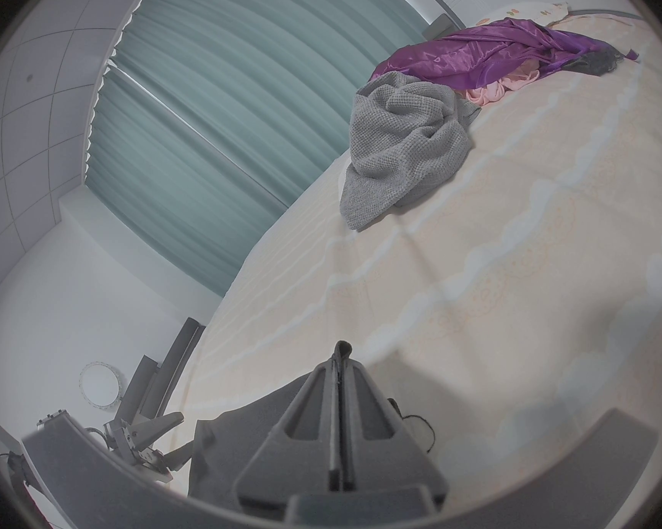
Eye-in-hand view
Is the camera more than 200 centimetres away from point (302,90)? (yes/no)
No

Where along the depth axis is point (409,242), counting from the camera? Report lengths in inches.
It's about 6.0 inches away.

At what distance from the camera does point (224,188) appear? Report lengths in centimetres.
148.1 centimetres from the camera.

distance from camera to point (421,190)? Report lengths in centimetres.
Around 16.4 centimetres.

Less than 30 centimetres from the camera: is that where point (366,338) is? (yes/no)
Yes

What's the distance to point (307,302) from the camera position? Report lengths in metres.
0.228 metres or so.

